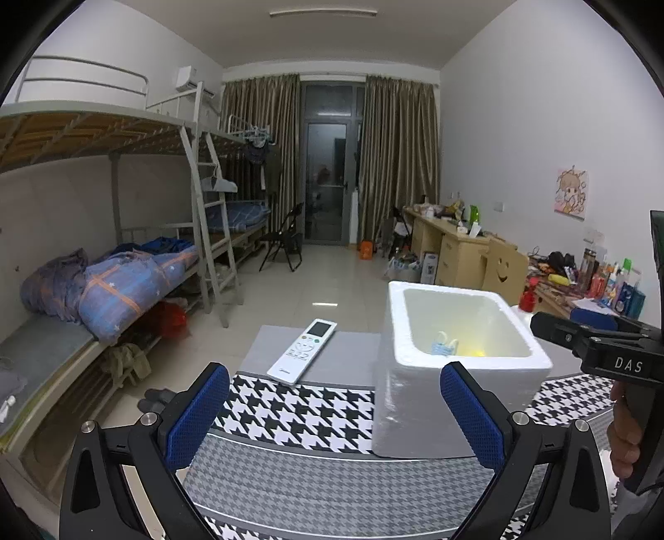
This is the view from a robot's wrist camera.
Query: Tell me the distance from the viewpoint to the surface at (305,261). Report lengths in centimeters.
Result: 323.6cm
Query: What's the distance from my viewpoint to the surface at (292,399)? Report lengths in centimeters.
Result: 34.6cm
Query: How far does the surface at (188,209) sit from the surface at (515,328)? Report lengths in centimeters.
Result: 350.4cm
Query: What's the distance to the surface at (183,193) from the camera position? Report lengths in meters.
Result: 2.647m
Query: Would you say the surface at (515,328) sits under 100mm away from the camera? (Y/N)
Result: N
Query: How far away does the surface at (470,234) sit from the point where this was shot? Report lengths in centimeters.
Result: 174.0cm
